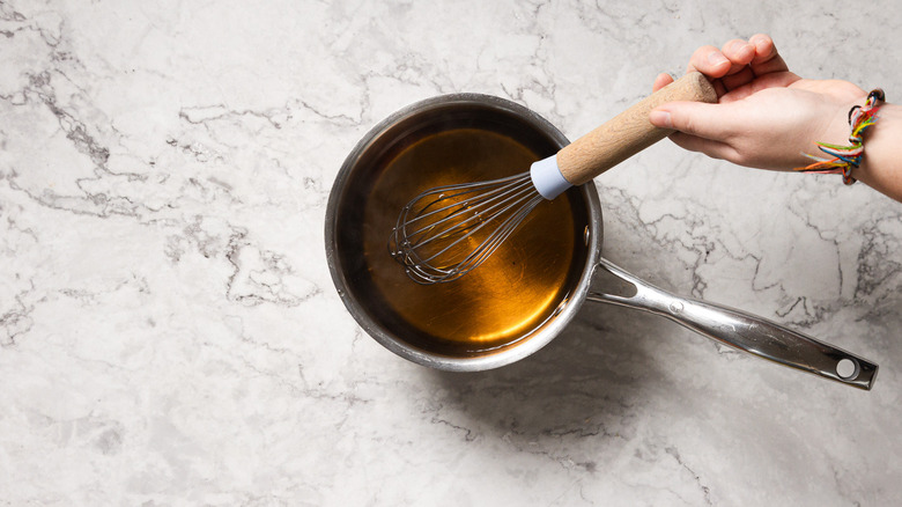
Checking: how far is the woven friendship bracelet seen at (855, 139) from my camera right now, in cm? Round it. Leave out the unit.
43
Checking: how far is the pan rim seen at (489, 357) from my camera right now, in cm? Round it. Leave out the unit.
48
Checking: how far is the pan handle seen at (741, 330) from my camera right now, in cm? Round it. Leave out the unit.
47
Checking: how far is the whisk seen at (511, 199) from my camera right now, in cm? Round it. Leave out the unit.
51
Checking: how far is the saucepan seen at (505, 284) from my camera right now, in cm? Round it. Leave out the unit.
52
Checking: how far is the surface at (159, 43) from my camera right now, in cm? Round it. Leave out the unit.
55
